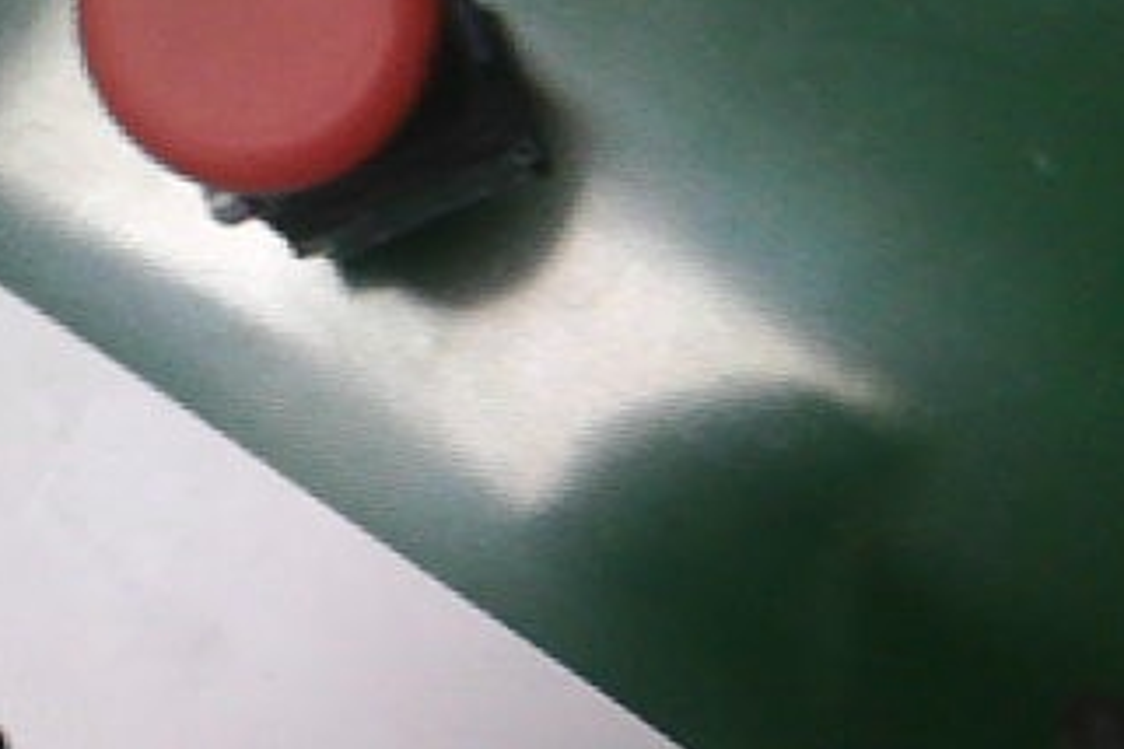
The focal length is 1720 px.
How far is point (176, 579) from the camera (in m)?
0.322
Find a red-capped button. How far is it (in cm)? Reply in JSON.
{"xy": [260, 12], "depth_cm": 14.3}
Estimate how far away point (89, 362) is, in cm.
32.6
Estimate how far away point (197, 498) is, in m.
0.322
